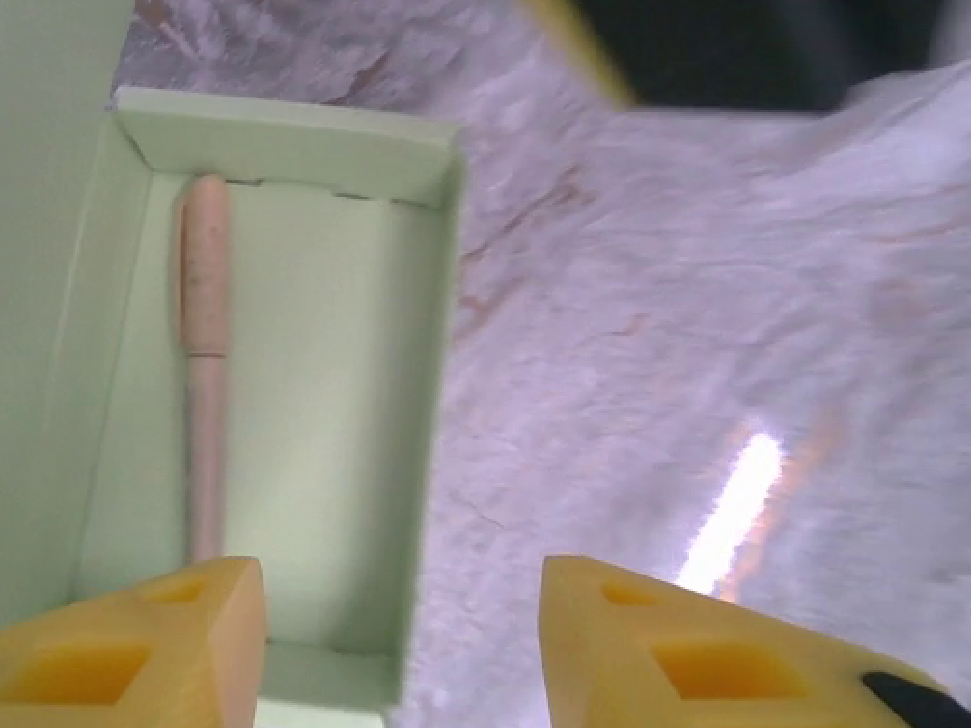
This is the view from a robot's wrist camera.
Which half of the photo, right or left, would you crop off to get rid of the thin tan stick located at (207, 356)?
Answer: left
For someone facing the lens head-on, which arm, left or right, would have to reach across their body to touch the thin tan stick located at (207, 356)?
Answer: left
